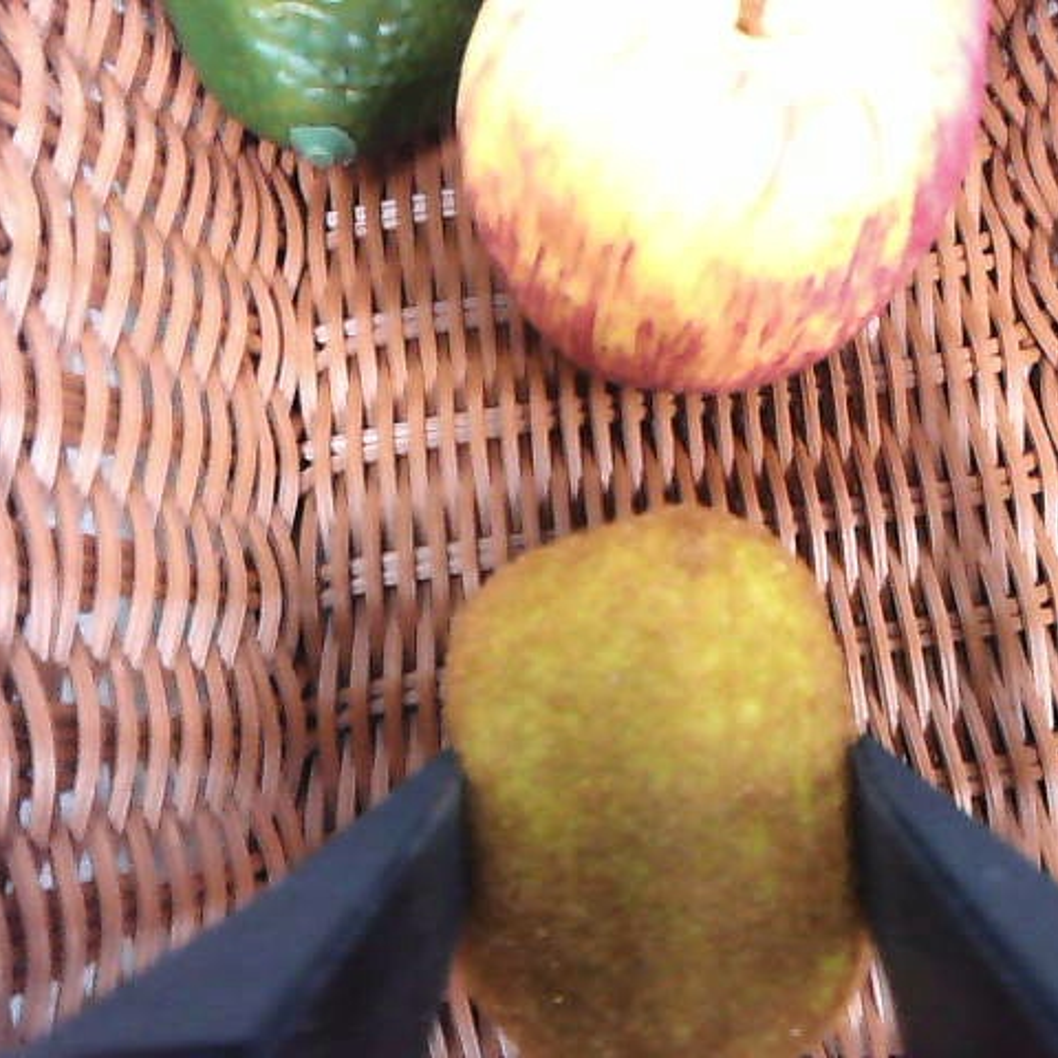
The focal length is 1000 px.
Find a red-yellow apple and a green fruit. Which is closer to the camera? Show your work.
Red-yellow apple: pixel (715, 179), depth ≈ 11.7 cm
Green fruit: pixel (320, 67), depth ≈ 14.9 cm
Comparison: 11.7 < 14.9
Answer: red-yellow apple
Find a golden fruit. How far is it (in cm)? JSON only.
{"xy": [653, 772], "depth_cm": 11.0}
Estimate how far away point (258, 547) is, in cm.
16.1
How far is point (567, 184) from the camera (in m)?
0.12
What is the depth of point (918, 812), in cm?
10.1
